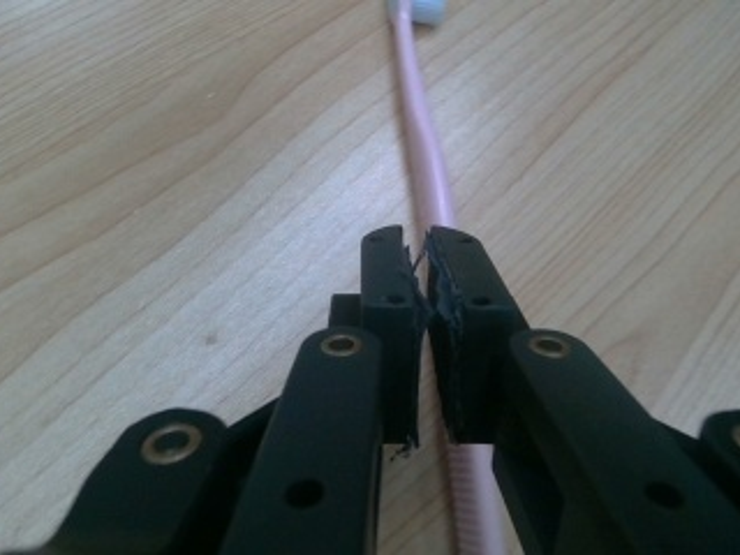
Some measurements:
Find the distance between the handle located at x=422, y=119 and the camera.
Depth: 0.142 m.
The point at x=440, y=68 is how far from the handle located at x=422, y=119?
Best guess: 0.024 m.
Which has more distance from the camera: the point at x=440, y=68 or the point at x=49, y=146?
That would be the point at x=440, y=68.
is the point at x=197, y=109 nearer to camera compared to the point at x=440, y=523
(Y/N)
N.
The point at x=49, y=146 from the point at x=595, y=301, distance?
Roughly 0.150 m.
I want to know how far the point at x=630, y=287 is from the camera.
Depth: 0.138 m.
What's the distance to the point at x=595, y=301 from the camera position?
0.136 m from the camera.
